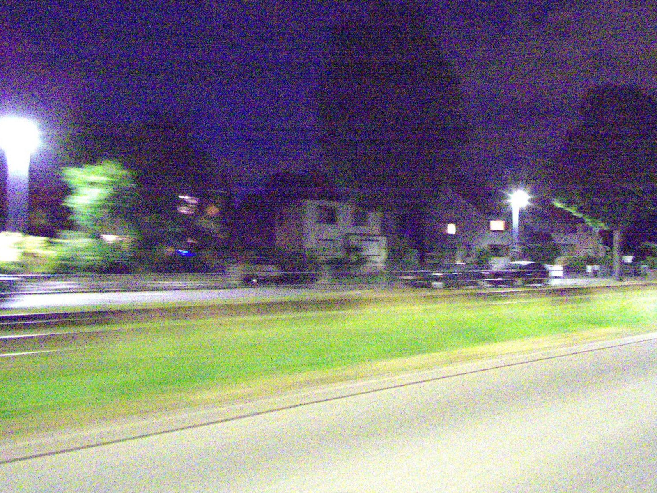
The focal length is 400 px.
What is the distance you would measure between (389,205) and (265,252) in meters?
16.5

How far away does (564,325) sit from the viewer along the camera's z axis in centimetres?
746

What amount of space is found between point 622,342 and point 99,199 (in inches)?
784

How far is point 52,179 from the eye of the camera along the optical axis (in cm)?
3944

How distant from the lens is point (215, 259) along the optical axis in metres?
20.8

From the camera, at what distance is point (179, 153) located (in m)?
21.6

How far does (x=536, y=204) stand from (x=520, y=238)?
6.46m

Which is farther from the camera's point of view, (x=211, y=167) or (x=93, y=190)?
(x=211, y=167)

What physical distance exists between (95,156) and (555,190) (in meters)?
30.0

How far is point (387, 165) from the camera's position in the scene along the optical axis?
17.7m

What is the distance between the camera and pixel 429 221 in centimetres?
5030

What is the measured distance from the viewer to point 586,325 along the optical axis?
7.63 meters

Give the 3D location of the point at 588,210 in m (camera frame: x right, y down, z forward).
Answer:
(17.91, -2.37, 27.14)

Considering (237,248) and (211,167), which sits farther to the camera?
(237,248)

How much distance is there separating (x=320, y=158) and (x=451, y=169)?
6000 millimetres

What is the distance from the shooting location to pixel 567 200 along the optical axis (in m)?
28.9

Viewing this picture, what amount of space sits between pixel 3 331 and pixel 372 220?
31.1m

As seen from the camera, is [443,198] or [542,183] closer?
[542,183]

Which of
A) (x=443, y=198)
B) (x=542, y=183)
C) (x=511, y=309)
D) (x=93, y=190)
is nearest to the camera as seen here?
(x=511, y=309)

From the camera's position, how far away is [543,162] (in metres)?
30.7

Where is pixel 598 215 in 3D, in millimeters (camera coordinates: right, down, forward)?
(18111, -2030, 26394)

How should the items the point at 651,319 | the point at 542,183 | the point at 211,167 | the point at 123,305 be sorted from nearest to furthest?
the point at 651,319, the point at 123,305, the point at 211,167, the point at 542,183

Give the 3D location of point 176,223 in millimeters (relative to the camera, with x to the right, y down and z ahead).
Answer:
(-7512, -1112, 20390)
